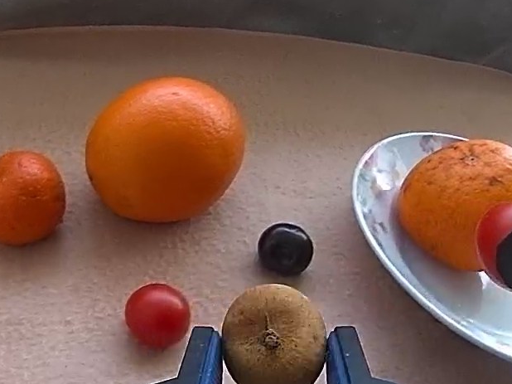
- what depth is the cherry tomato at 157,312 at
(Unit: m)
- around 0.178 meters
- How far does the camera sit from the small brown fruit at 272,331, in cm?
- around 11.3 centimeters
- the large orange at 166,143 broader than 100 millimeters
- no
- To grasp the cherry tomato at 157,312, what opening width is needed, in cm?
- around 2.4 centimeters
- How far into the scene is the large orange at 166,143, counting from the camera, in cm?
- around 20.2 centimeters
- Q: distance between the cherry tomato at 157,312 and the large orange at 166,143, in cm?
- around 6.8 centimeters
